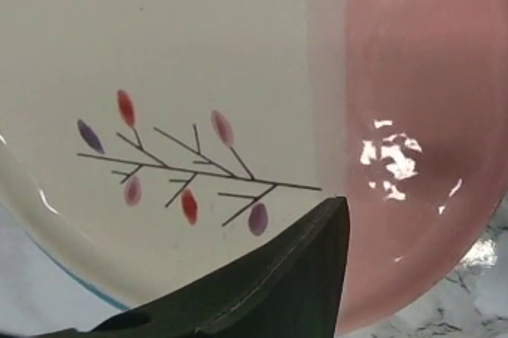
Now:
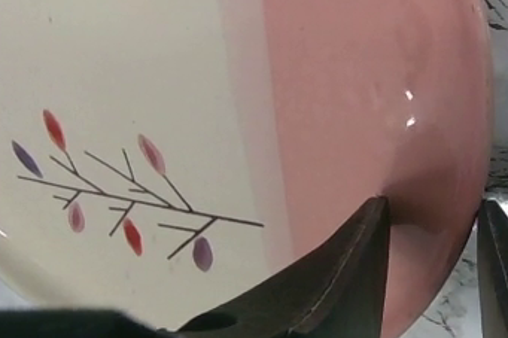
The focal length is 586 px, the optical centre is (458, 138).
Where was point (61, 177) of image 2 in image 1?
[124, 153]
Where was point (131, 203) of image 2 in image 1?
[193, 174]
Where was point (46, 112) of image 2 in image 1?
[121, 92]
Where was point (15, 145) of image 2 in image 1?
[81, 123]
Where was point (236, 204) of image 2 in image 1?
[297, 172]
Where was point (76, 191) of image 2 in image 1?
[138, 165]
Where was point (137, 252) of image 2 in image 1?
[191, 221]
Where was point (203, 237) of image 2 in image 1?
[261, 203]
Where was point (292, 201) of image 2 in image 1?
[345, 169]
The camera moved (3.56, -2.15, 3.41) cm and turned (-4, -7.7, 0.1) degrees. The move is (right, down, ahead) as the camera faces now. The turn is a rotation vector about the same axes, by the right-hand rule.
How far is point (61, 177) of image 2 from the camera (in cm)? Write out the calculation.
Same point in image 1: (124, 153)
Lens distortion: too large to triangulate
Estimated depth ≈ 18.1 cm
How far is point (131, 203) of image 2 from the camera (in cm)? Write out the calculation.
Same point in image 1: (193, 174)
Lens distortion: small
Corrected for the turn = (193, 174) rotated by (4, 7.7, -0.1) degrees = (283, 133)
Parallax in x = 283 - 131 = 152 px
Pixels from centre = 283 - 458 = -175 px
Depth = (focal length * move right - pixels from centre * move ahead) / parallax = (586 * 3.56 - (-175) * 3.41) / 152 = (2086.16 - (-596.75)) / 152 = 2682.91 / 152 = 17.7 cm
